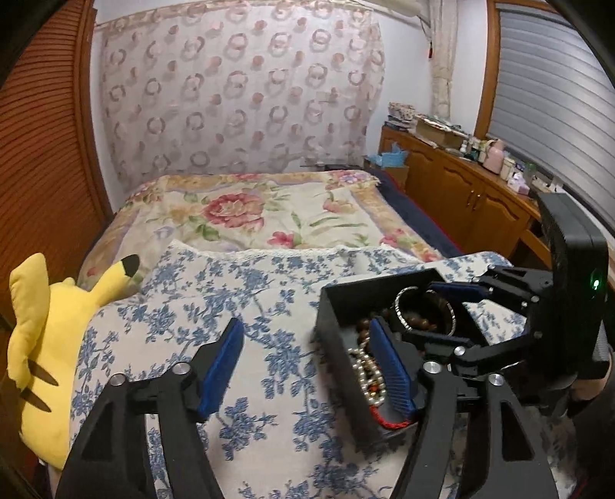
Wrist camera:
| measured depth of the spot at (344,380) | 161 mm |
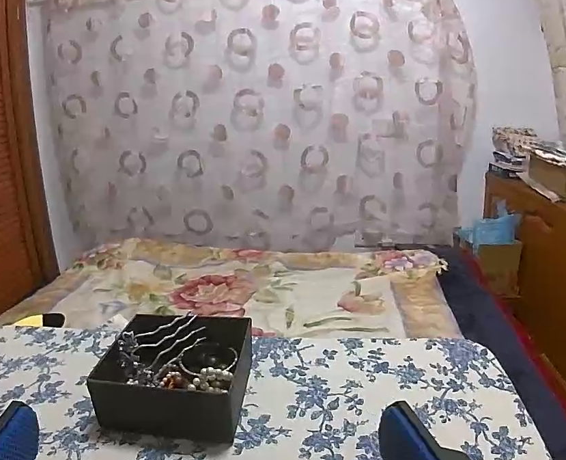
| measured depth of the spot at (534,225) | 1663 mm |
